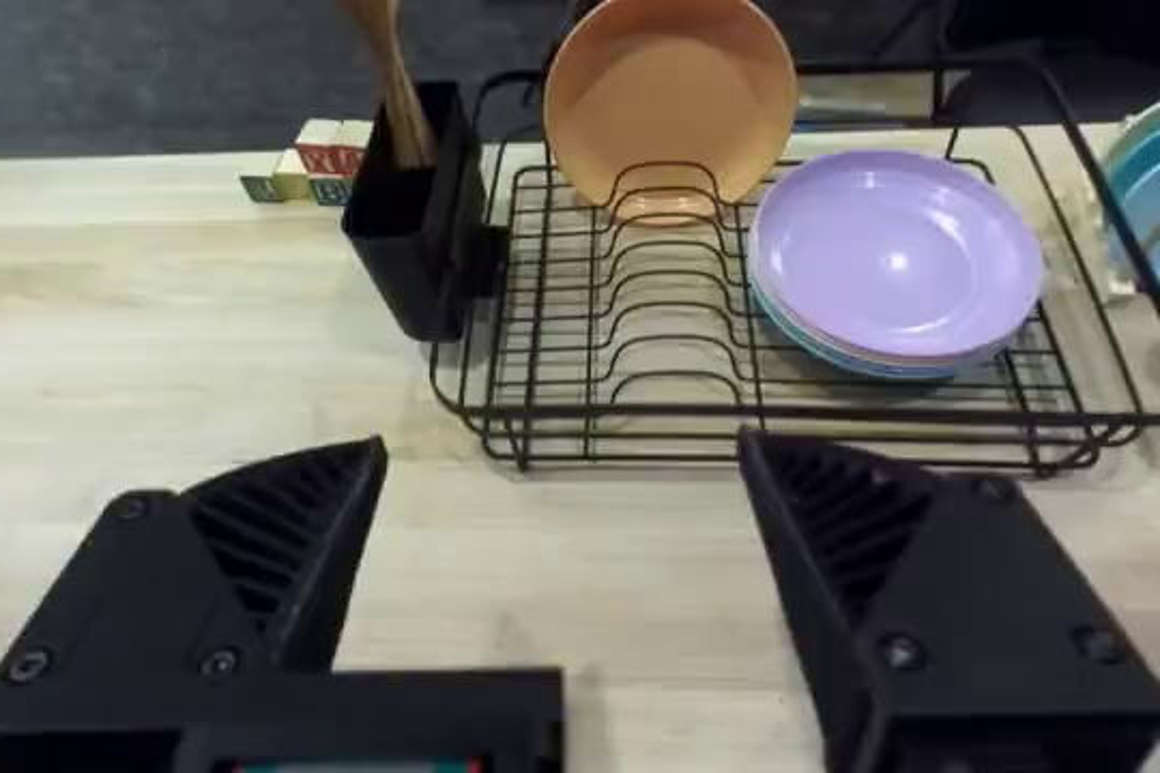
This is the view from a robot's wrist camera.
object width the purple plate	178 millimeters
